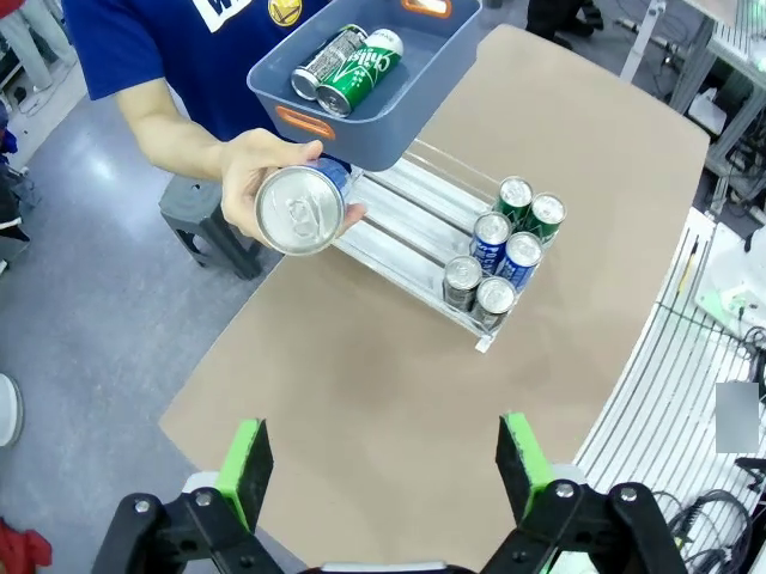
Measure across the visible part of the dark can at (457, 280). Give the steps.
Real size ≈ 4.6 cm
Endpoints: (444, 276), (476, 287)
Apparent size = √((476 - 444)² + (287 - 276)²) = 34 px
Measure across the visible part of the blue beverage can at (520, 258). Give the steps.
Real size ≈ 4.6 cm
Endpoints: (505, 250), (534, 267)
Apparent size = √((534 - 505)² + (267 - 250)²) = 34 px
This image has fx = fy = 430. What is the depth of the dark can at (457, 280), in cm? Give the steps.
Depth = focal length × real size / apparent size = 430 × 4.6 / 34 = 58.2 cm
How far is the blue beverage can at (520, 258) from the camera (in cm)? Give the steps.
Depth = focal length × real size / apparent size = 430 × 4.6 / 34 = 58.2 cm
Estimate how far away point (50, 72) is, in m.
2.576
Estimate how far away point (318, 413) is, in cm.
66.0
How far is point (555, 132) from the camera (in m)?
0.793
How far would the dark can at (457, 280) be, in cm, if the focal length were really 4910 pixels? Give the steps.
Depth = focal length × real size / apparent size = 4910 × 4.6 / 34 = 664.3 cm
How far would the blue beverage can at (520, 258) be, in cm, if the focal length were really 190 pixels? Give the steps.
Depth = focal length × real size / apparent size = 190 × 4.6 / 34 = 25.7 cm
